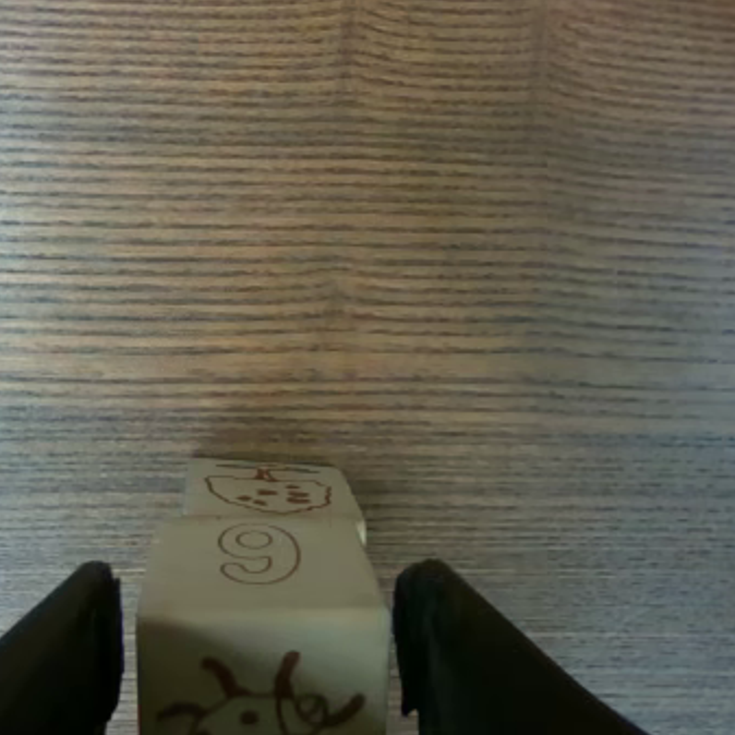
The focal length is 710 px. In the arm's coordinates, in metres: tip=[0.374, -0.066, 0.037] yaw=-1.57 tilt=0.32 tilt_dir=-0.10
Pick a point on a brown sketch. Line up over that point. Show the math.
Brown sketch: at (260, 544)
Going straight down, the gripper lands at: (262, 599)
Error right in the picture ≈ -0.001 m
Error up in the picture ≈ 0.008 m
Picture right, in the arm's axes = (cos(yaw), sin(yaw)) = (cos(-1.57), sin(-1.57)) = (0.001, -1.000)
Picture up, in the arm's axes = (-sin(yaw), cos(yaw)) = (1.000, 0.001)
Move = error right * picture right + error up * picture up = -0.001 * (0.001, -1.000) + 0.008 * (1.000, 0.001) = (0.008, 0.001) m
New position = tip + move = (0.374, -0.066) + (0.008, 0.001) = (0.382, -0.065) m
Distance to move = sqrt(0.008^2 + 0.001^2) = 0.008 m
Lined up before the move (within 0.02 m)? 0.008 < 0.02, so yes
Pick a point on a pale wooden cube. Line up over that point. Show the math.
Pale wooden cube: at (260, 609)
Going straight down, the gripper lands at: (262, 599)
Error right in the picture ≈ -0.001 m
Error up in the picture ≈ 0.006 m
Picture right, in the arm's axes = (cos(yaw), sin(yaw)) = (cos(-1.57), sin(-1.57)) = (0.001, -1.000)
Picture up, in the arm's axes = (-sin(yaw), cos(yaw)) = (1.000, 0.001)
Move = error right * picture right + error up * picture up = -0.001 * (0.001, -1.000) + 0.006 * (1.000, 0.001) = (0.006, 0.001) m
New position = tip + move = (0.374, -0.066) + (0.006, 0.001) = (0.380, -0.065) m
Distance to move = sqrt(0.006^2 + 0.001^2) = 0.006 m
Lined up before the move (within 0.02 m)? 0.006 < 0.02, so yes
